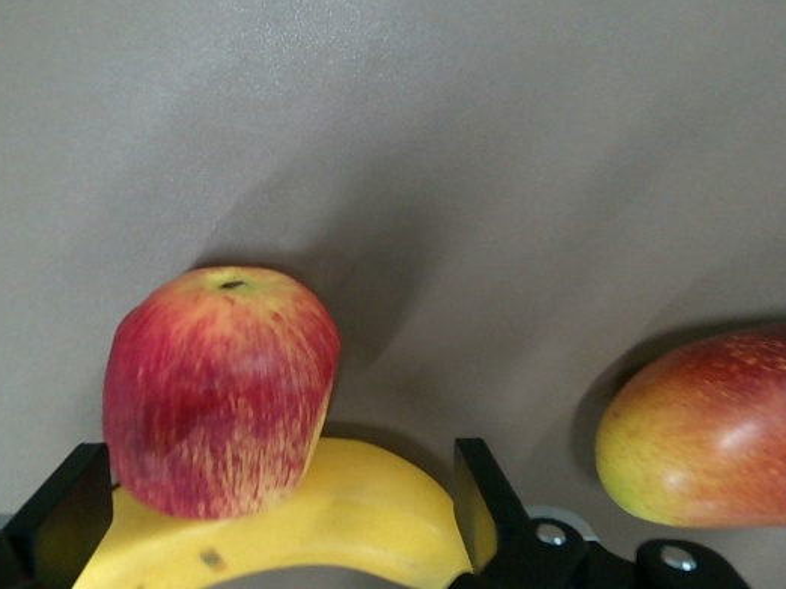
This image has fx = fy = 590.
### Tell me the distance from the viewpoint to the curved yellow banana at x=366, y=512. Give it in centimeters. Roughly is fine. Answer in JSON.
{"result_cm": 19}

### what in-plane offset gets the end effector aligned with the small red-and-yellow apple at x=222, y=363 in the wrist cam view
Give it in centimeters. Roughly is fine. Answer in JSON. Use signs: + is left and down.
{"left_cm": 2, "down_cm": -3}

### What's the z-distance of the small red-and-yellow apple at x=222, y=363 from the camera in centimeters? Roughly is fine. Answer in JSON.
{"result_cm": 16}

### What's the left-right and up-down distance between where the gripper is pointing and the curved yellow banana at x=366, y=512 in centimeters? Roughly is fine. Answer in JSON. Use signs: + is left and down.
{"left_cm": -2, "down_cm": 3}

